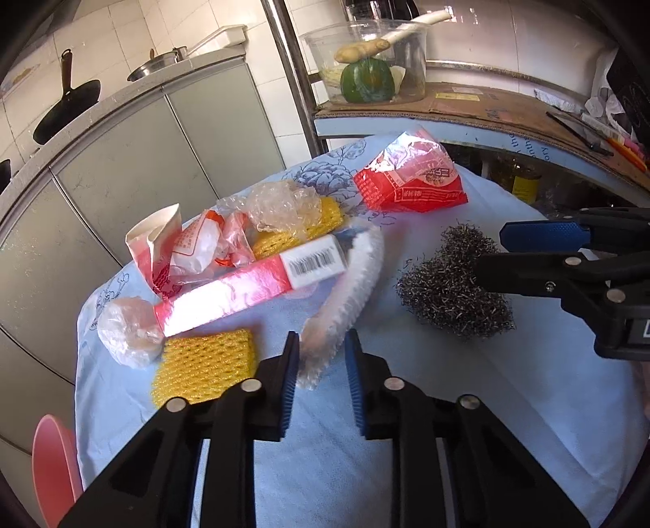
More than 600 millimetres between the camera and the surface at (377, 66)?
no
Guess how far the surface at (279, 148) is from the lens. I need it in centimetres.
about 98.6 centimetres
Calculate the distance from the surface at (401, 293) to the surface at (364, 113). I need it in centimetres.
about 34.7 centimetres
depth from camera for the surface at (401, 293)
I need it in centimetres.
about 14.1 centimetres
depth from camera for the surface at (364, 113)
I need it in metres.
about 0.347 metres
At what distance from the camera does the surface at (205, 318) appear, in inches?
about 5.9 inches
